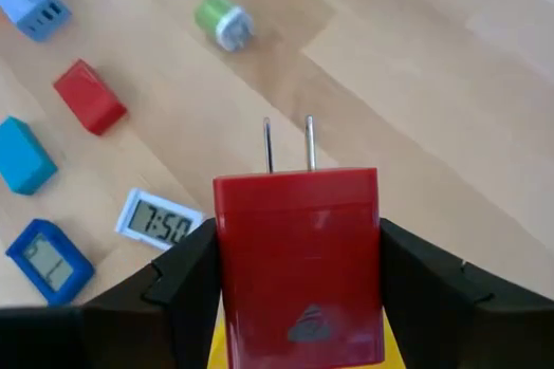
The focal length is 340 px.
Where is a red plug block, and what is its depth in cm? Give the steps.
Pixel: (93, 103)
Edge pixels: (73, 111), (103, 84)
Size in pixels = √((103 - 73)² + (111 - 84)²) = 40 px
Physical size ≈ 3.3 cm
Distance = focal length · physical size / size in pixels = 340 · 3.3 / 40 = 28.1 cm
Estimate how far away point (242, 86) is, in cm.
27.6
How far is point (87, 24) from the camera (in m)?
0.322
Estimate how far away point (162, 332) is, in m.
0.057
